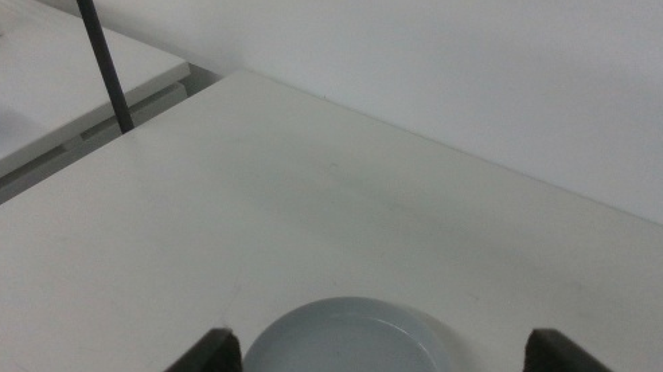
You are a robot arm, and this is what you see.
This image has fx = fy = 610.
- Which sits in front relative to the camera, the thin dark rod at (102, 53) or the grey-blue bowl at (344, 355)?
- The grey-blue bowl.
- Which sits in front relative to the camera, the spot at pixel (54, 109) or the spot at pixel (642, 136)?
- The spot at pixel (642, 136).
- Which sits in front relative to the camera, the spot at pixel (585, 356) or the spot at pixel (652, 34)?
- The spot at pixel (585, 356).
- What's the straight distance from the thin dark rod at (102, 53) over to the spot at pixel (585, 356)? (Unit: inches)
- 31.8 inches.
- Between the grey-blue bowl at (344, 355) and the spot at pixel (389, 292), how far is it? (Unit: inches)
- 3.5 inches.
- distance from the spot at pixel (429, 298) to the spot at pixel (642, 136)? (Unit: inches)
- 10.6 inches.
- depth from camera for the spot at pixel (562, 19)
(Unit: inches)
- 23.5 inches.
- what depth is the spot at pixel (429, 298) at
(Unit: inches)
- 23.4 inches.
